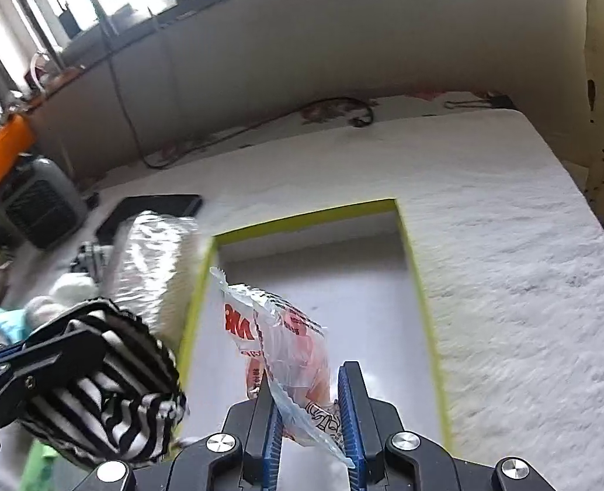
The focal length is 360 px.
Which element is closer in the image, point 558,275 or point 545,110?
point 558,275

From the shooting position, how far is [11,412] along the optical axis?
0.270 ft

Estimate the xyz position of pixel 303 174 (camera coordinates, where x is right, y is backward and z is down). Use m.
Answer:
(0.001, -0.378, -0.076)

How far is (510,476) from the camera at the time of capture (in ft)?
0.182

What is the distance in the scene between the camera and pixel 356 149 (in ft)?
1.262

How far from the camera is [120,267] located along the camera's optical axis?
0.804 ft

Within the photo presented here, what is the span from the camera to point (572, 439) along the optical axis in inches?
5.30

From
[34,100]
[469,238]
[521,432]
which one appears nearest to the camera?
[521,432]

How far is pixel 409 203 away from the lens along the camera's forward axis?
0.301 m

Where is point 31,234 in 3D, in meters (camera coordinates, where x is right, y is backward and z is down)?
(-0.410, -0.433, -0.029)

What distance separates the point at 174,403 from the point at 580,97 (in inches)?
22.20

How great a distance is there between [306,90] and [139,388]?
1.512 feet

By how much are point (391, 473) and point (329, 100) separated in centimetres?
49.4

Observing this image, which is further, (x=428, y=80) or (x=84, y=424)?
(x=428, y=80)

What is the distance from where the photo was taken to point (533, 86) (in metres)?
0.400

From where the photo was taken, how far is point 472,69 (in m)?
0.415

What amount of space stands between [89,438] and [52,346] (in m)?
0.040

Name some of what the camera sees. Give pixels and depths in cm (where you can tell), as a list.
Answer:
- white bed cover [515,252]: 23.2 cm
- black-and-white striped sock [118,394]: 13.0 cm
- clear plastic packet [287,353]
